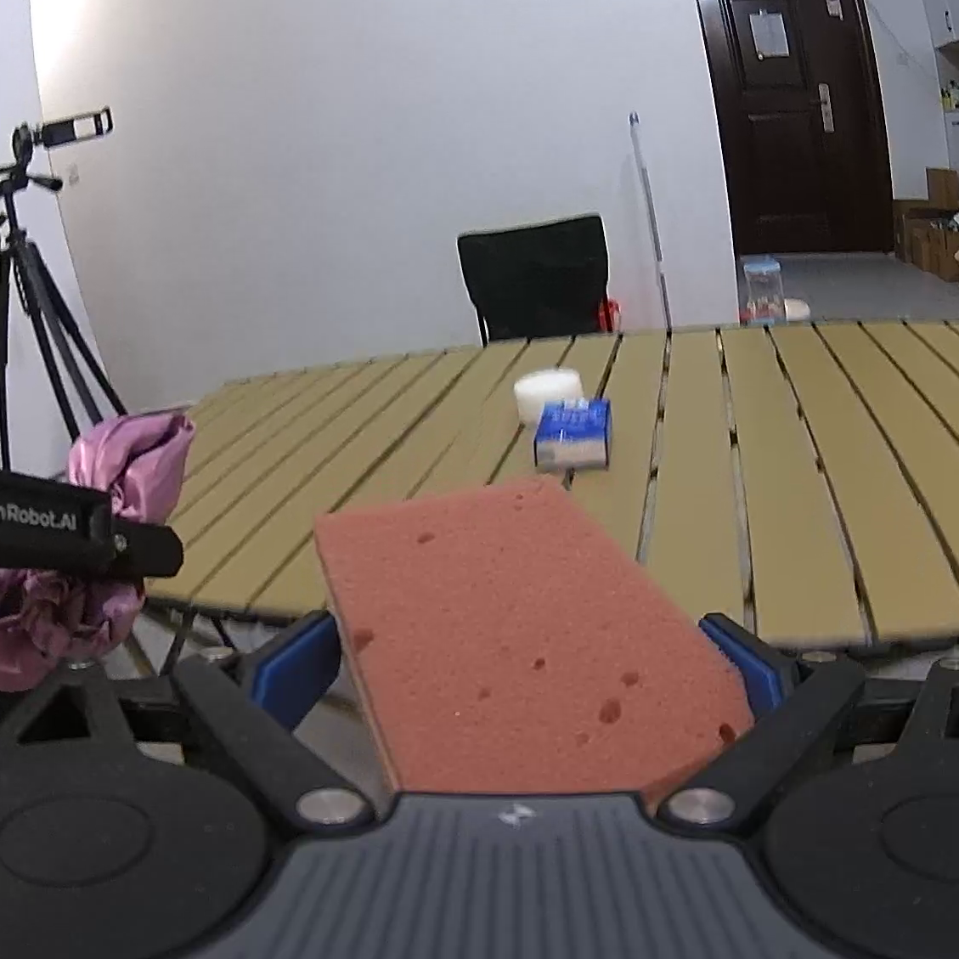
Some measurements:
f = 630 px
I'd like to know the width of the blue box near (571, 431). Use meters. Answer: 0.055 m
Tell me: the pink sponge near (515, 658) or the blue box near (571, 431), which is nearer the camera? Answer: the pink sponge
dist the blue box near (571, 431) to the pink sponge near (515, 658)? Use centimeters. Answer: 36.5 cm
